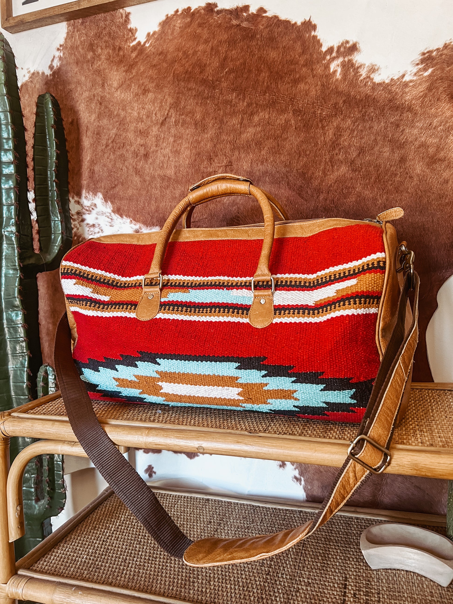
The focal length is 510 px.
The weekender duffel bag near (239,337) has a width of 54.5 centimetres.
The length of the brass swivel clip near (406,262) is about 7.3 centimetres.
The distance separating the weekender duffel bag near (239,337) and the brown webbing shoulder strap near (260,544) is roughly 28.3 centimetres.
